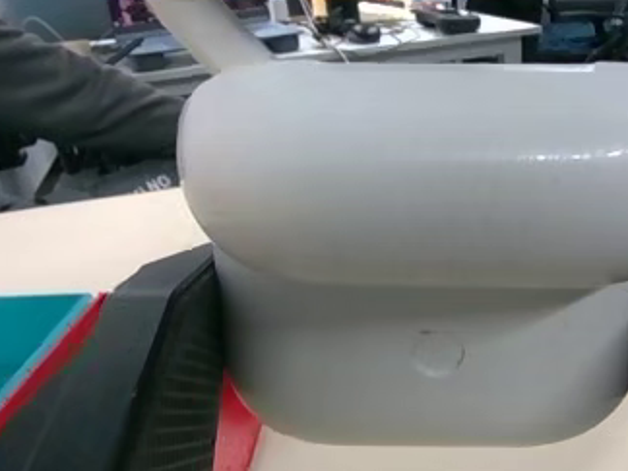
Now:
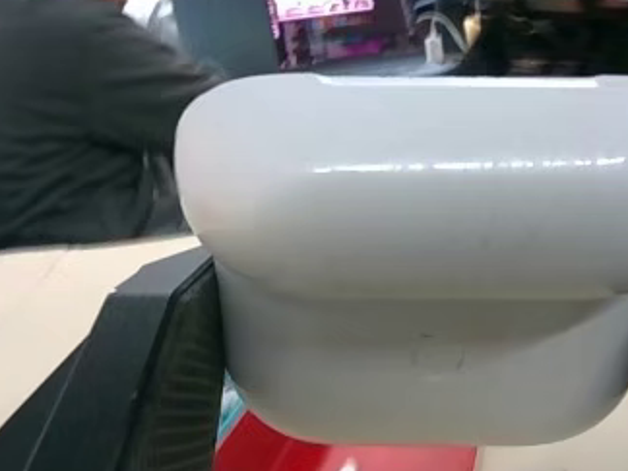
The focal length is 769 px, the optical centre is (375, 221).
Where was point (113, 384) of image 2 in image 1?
on the gripper
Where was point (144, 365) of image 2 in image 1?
on the gripper
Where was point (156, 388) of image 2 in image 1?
on the gripper
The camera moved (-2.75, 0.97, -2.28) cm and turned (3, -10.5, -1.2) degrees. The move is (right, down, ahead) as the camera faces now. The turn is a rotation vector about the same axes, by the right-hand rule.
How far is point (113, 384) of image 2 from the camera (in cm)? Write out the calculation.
Match in image 1: it moves with the camera, so can't triangulate
Estimated depth ≈ 6.8 cm
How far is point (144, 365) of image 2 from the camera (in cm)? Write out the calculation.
Match in image 1: it moves with the camera, so can't triangulate
Estimated depth ≈ 7.1 cm
